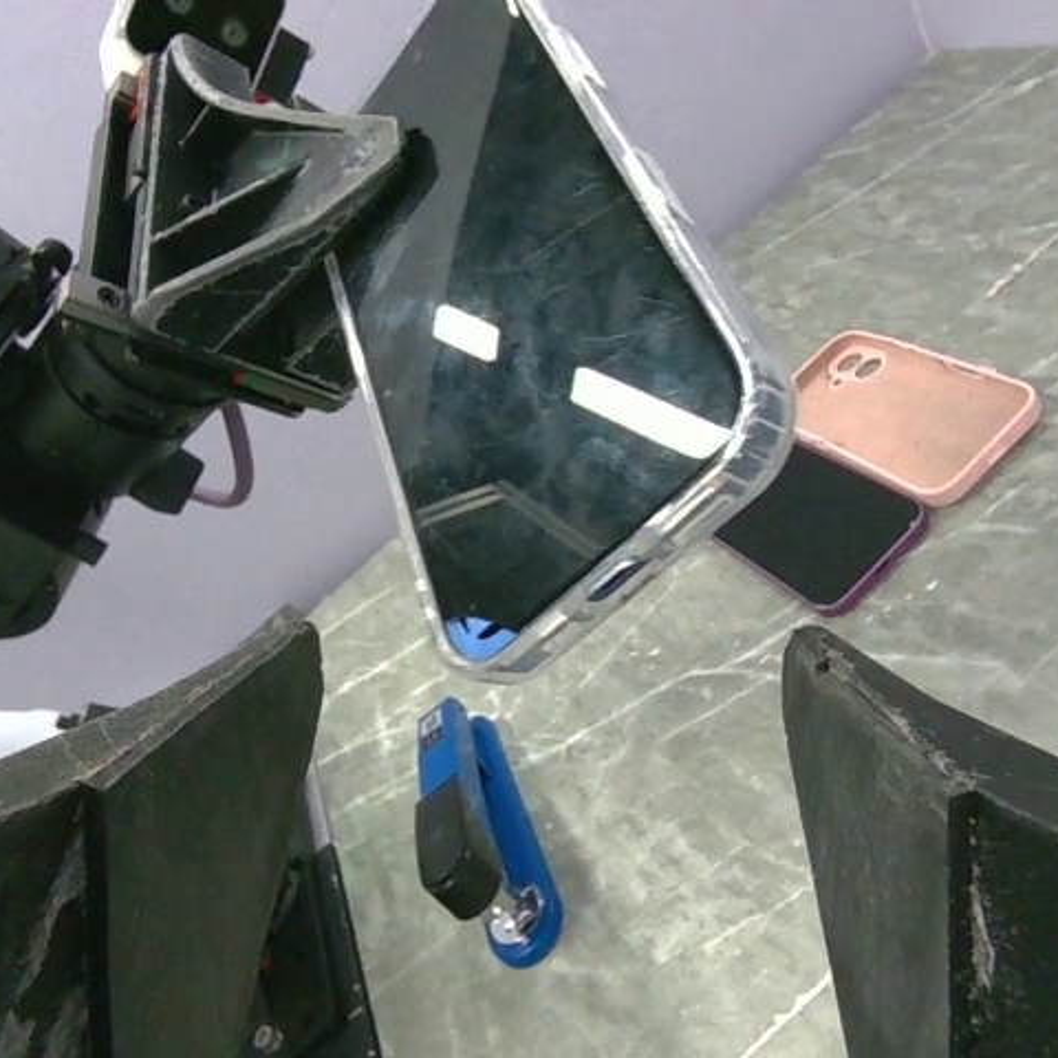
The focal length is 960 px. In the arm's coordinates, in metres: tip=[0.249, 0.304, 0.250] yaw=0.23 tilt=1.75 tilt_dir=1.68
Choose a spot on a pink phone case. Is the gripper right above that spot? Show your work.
Pink phone case: at (920, 413)
Spot straight below the gripper: (553, 644)
Offset right in the image ≈ 0.061 m
Offset up in the image ≈ 0.319 m
Image right, in the arm's axes = (cos(yaw), sin(yaw)) = (cos(0.23), sin(0.23)) = (0.974, 0.228)
Image up, in the arm's axes = (-sin(yaw), cos(yaw)) = (-0.228, 0.974)
Move = offset right × image right + offset up × image up = 0.061 × (0.974, 0.228) + 0.319 × (-0.228, 0.974) = (-0.013, 0.325) m
Goal = tip + move = (0.249, 0.304) + (-0.013, 0.325) = (0.236, 0.629) m
Length of the move = √((-0.013)² + 0.325²) = 0.325 m
Lined up (within 0.02 m)? 0.325 ≥ 0.02, so no
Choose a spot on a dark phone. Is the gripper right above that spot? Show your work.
Dark phone: at (816, 527)
Spot straight below the gripper: (553, 644)
Offset right in the image ≈ -0.006 m (measured in the arm's xy plane; from this camera angle, the point appears right of the landing spot)
Offset up in the image ≈ 0.272 m
Image right, in the arm's axes = (cos(yaw), sin(yaw)) = (cos(0.23), sin(0.23)) = (0.974, 0.228)
Image up, in the arm's axes = (-sin(yaw), cos(yaw)) = (-0.228, 0.974)
Move = offset right × image right + offset up × image up = -0.006 × (0.974, 0.228) + 0.272 × (-0.228, 0.974) = (-0.068, 0.264) m
Goal = tip + move = (0.249, 0.304) + (-0.068, 0.264) = (0.181, 0.568) m
Length of the move = √((-0.068)² + 0.264²) = 0.273 m
Lined up (within 0.02 m)? 0.273 ≥ 0.02, so no
